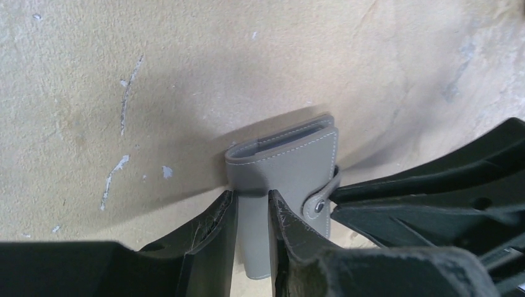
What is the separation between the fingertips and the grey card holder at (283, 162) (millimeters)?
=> Approx. 26 mm.
